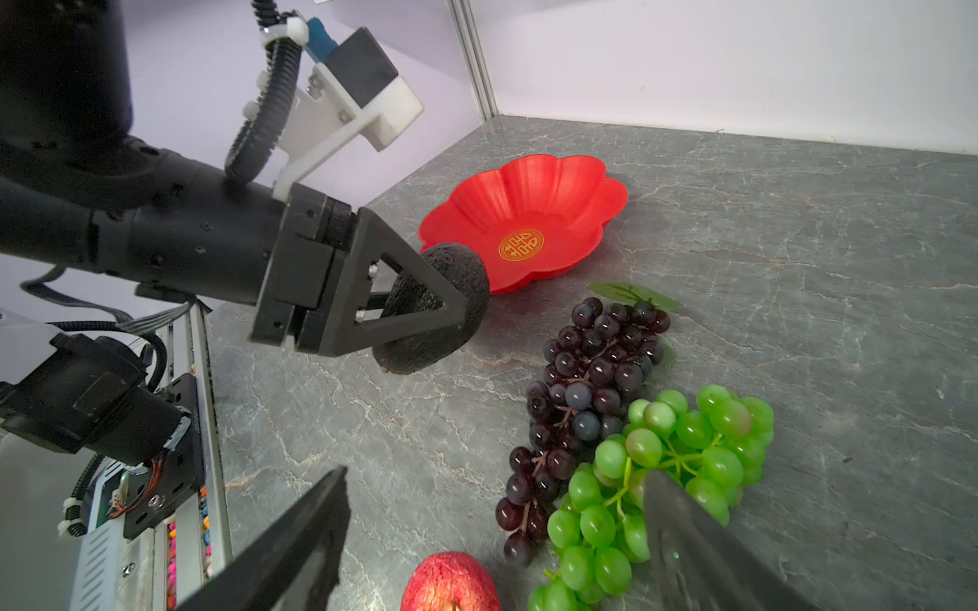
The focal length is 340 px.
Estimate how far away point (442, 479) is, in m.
0.27
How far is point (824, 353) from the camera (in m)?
0.25
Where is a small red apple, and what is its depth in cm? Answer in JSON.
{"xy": [450, 584], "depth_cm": 18.4}
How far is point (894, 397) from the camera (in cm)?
21.9
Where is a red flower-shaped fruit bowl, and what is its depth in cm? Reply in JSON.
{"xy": [531, 213], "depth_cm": 48.2}
